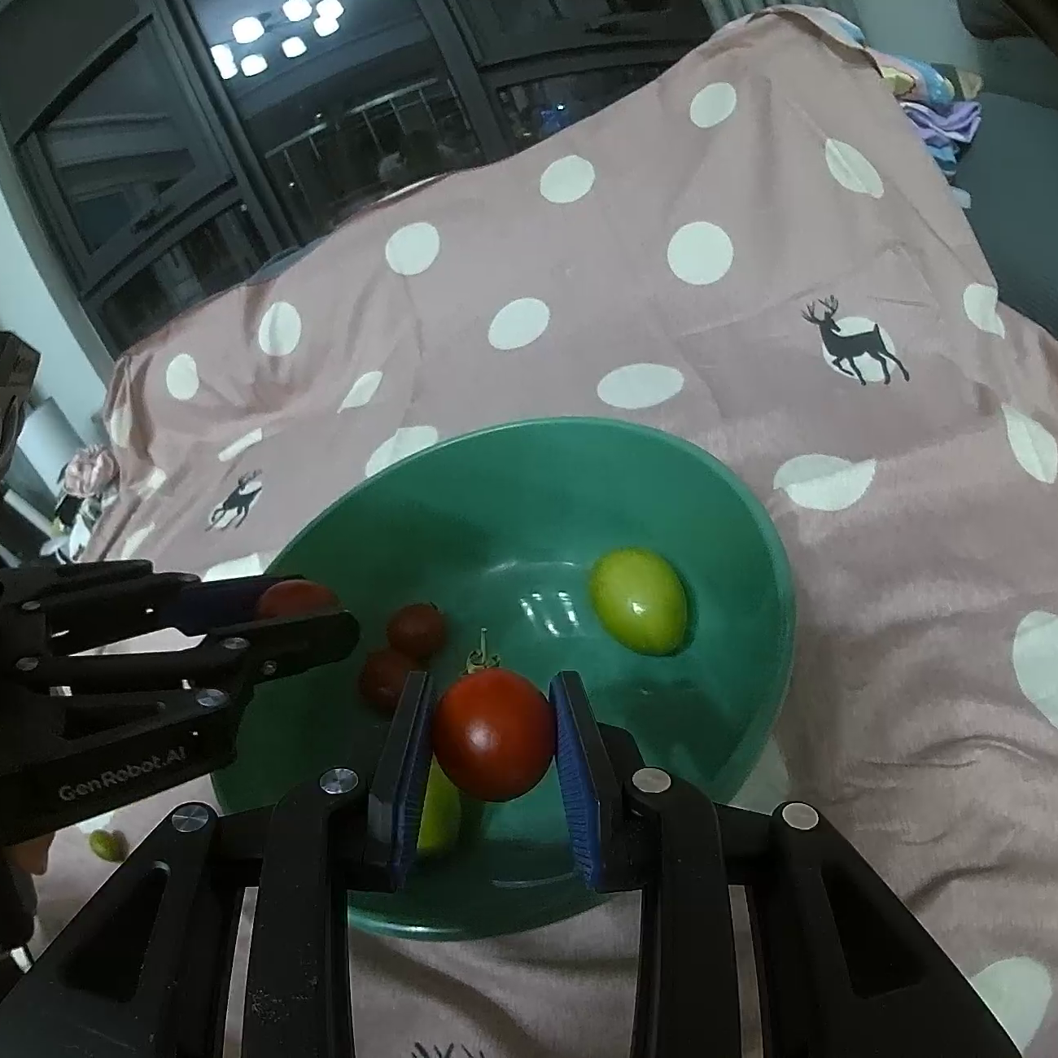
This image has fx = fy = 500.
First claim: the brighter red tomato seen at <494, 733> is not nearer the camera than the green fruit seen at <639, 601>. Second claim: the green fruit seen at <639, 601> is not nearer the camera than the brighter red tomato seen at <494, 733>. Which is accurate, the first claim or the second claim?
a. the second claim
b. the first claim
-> a. the second claim
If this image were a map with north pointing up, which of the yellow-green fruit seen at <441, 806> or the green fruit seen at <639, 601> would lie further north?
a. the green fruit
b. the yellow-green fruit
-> a. the green fruit
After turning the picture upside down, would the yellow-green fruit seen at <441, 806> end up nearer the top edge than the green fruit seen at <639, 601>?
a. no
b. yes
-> b. yes
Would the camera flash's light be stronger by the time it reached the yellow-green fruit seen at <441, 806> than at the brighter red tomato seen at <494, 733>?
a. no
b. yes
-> a. no
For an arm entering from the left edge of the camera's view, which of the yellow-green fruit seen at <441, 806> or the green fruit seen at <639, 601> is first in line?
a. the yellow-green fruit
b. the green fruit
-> a. the yellow-green fruit
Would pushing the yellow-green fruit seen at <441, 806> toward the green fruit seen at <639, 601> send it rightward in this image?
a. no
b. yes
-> b. yes
